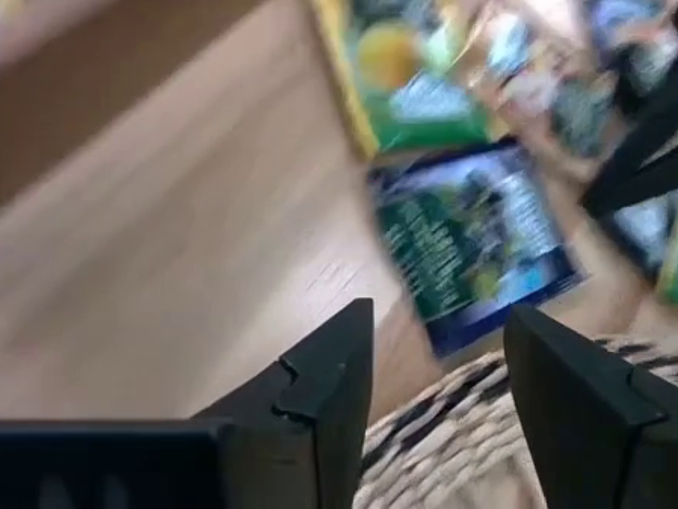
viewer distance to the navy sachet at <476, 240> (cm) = 17.1
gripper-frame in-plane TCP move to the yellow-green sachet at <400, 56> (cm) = left by 1.2, up by 5.8
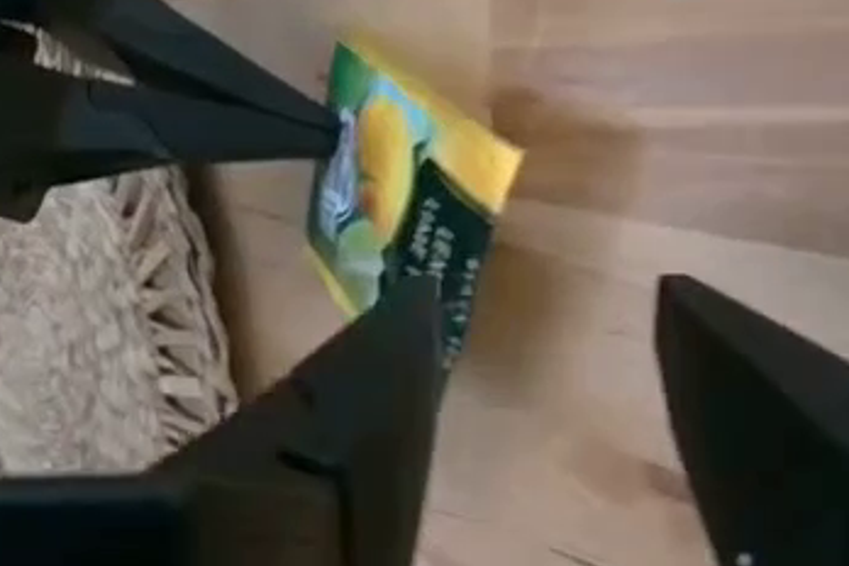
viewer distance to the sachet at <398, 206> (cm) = 17.4
